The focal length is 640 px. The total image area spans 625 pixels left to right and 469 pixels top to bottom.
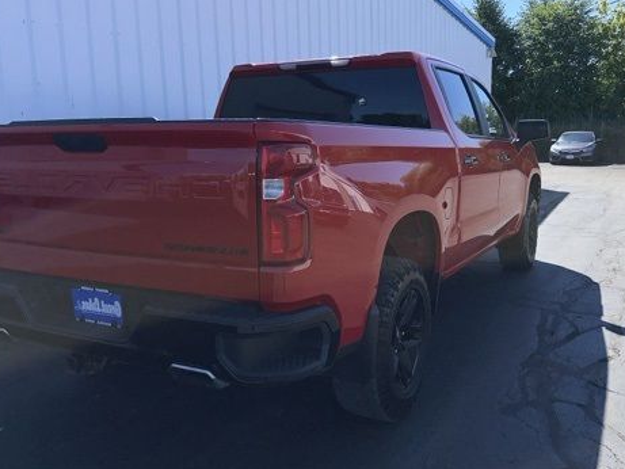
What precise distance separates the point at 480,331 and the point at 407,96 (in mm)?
1952

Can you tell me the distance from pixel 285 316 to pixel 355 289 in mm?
495

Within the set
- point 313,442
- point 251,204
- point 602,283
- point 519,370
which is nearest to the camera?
point 251,204

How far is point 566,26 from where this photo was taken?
32.3m

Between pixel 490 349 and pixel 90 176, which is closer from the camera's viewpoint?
pixel 90 176

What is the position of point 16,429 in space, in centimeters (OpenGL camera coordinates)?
(-161, -106, -351)

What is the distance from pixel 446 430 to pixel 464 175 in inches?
67.2

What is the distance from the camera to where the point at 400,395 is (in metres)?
3.45

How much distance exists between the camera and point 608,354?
446 cm

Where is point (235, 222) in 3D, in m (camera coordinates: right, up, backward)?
(-0.31, 0.05, -2.57)

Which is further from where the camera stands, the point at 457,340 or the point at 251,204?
the point at 457,340

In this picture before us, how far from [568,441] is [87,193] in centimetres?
267

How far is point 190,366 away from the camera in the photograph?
2.68m

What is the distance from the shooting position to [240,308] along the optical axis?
102 inches

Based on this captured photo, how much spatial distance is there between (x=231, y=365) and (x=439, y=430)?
144cm

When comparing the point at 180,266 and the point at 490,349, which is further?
the point at 490,349

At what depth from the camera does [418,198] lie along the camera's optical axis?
3534mm

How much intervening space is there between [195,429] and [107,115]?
3.46 metres

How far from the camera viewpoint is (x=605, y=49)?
33036 millimetres

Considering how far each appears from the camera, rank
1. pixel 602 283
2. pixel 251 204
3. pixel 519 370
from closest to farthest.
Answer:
1. pixel 251 204
2. pixel 519 370
3. pixel 602 283

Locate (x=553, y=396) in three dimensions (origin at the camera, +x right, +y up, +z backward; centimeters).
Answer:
(143, -96, -381)

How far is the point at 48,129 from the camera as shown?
2983mm

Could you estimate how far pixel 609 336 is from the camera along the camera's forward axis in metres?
4.83
